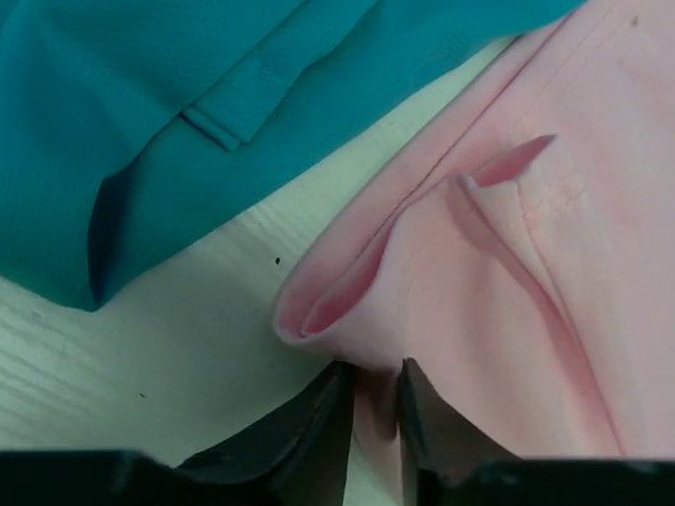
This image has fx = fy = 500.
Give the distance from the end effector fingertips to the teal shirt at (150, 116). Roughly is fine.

9 centimetres.

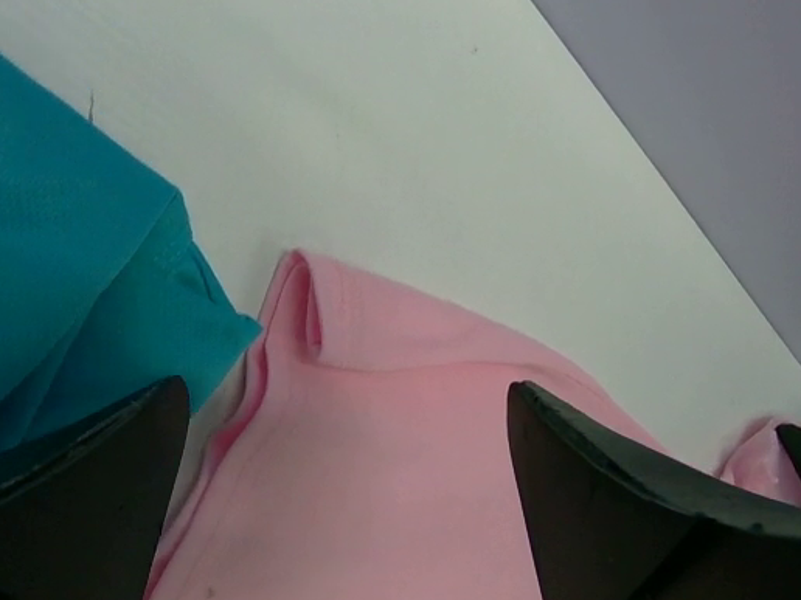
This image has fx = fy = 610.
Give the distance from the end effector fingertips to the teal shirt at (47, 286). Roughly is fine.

7 centimetres.

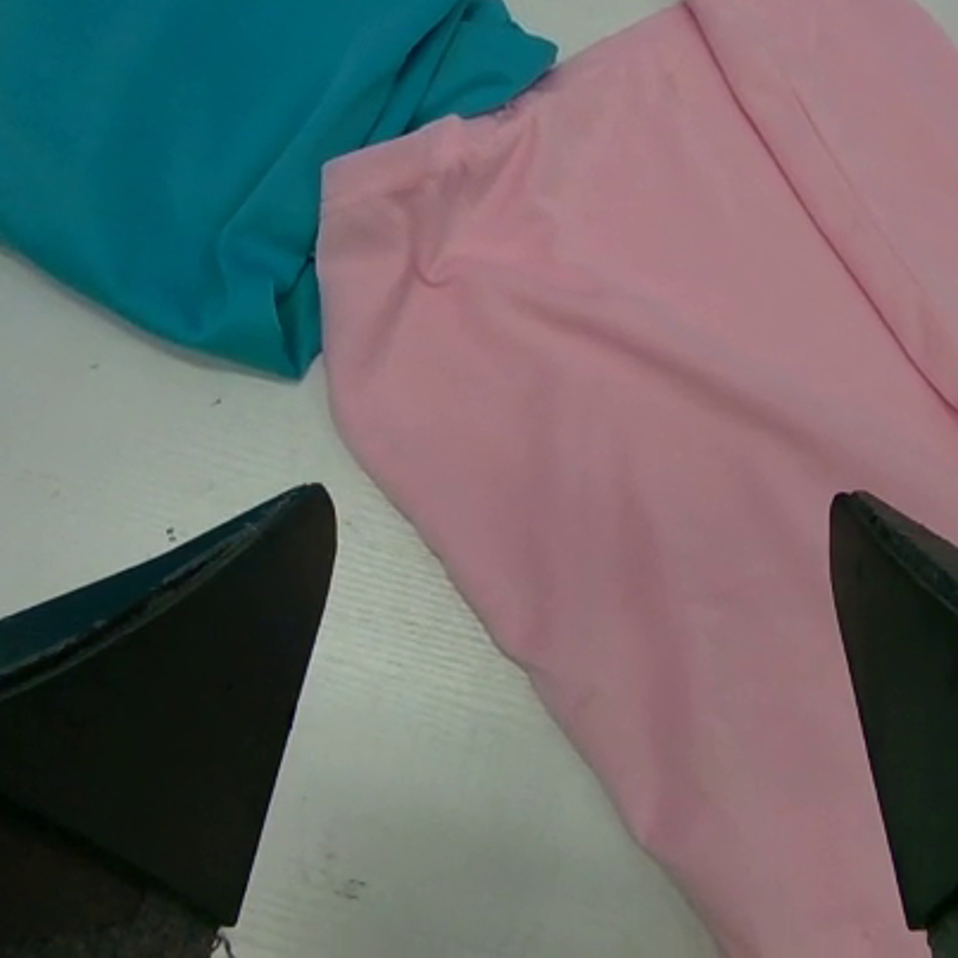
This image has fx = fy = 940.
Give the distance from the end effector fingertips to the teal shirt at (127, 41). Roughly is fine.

32 centimetres.

